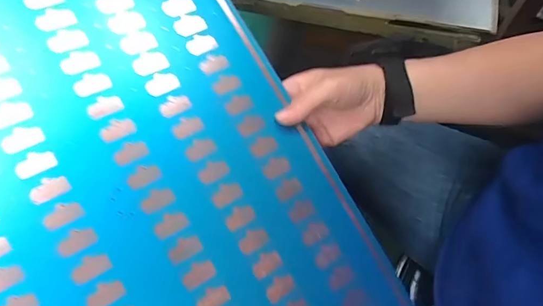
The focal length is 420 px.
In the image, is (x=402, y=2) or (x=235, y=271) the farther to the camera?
(x=402, y=2)

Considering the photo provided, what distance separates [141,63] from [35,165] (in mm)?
116

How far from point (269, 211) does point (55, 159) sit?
16.8 centimetres

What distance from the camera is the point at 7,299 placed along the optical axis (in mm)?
284

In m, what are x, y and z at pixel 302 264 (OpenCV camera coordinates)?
(0.026, 0.093, 0.350)

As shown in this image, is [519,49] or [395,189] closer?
[519,49]

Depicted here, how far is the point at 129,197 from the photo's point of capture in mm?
325

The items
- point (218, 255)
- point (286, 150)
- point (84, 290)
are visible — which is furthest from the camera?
point (286, 150)

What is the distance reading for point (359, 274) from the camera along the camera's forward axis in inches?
14.26

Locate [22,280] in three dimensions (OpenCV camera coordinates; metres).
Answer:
(-0.167, 0.086, 0.290)

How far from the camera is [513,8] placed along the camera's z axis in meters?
0.58

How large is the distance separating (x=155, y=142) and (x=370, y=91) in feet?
0.66

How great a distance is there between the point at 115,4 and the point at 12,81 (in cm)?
10.5

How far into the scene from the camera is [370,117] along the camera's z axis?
41.1cm

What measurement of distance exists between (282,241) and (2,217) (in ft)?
0.67

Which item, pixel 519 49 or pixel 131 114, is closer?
pixel 131 114

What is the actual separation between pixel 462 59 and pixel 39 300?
411 mm

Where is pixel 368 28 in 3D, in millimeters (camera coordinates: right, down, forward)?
(150, -192, 648)

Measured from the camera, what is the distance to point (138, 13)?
37.6 centimetres

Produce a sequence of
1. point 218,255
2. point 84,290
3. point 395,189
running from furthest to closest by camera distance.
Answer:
point 395,189, point 218,255, point 84,290

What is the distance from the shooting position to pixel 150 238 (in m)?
0.32

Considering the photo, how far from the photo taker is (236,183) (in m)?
0.35

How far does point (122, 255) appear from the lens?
0.31m
